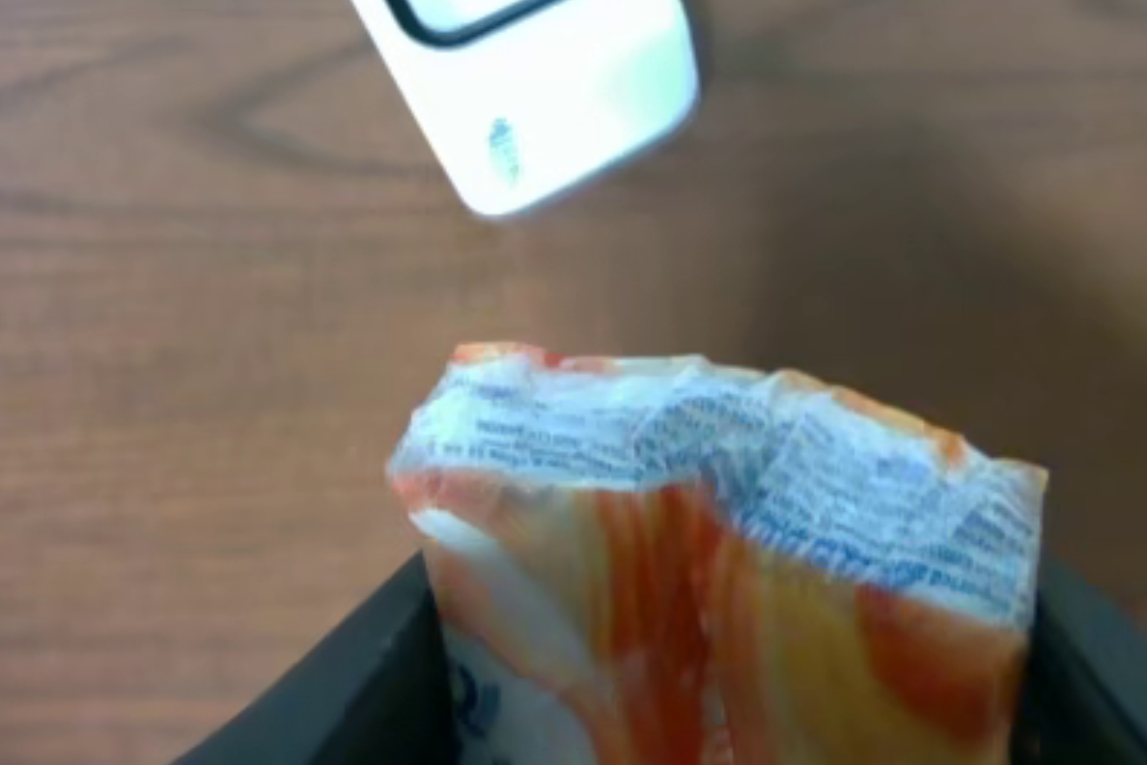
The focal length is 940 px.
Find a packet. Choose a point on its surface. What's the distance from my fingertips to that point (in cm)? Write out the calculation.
Where the fingertips would meet: pixel (705, 613), depth ≈ 9.5 cm
Packet: pixel (731, 552), depth ≈ 7.1 cm
Forward = object depth − fingertip depth = 7.1 − 9.5 = -2.4 cm
Right of the fingertips ≈ 0.2 cm
Down from the fingertips ≈ -1.3 cm
Distance = √(forward² + right² + down²) = √((-2.4)² + 0.2² + (-1.3)²) = 2.7 cm
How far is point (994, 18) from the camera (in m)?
0.348
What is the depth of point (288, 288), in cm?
31.2
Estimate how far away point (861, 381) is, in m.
0.294
